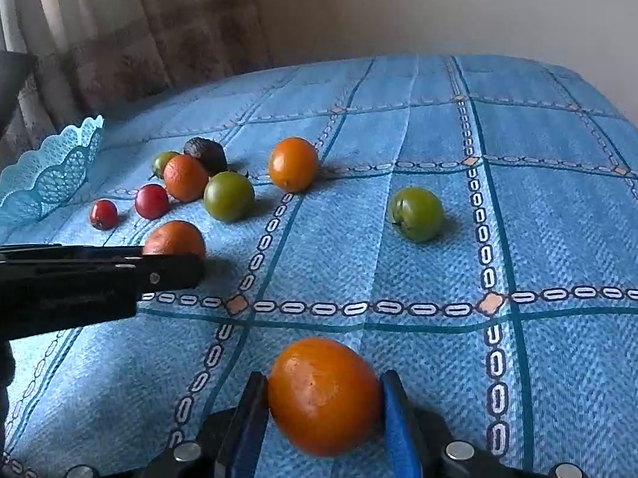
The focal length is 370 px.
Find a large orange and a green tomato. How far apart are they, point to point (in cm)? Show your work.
Large orange: at (185, 177), depth ≈ 26.0 cm
Green tomato: at (415, 209), depth ≈ 18.1 cm
Gap across the image ≈ 15.8 cm
Depth gap = 26.0 − 18.1 = 7.9 cm
Straight-line distance = √(gap across the image² + depth gap²) = √(15.8² + 7.9²) = 17.7 cm
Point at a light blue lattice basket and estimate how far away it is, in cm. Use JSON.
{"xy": [48, 174], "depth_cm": 28.5}
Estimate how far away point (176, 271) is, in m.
0.17
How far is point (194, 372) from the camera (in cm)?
16.6
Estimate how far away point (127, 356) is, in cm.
17.9
